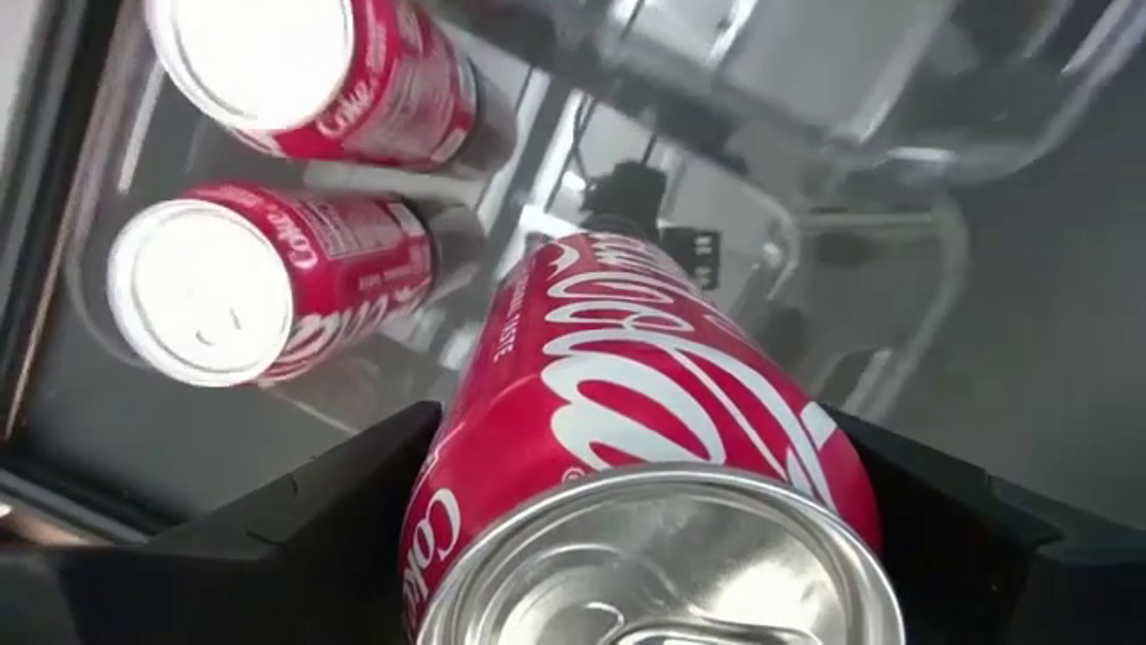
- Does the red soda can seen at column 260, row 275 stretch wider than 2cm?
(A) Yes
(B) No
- A
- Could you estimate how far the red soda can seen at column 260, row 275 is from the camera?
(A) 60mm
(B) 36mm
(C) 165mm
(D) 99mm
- C
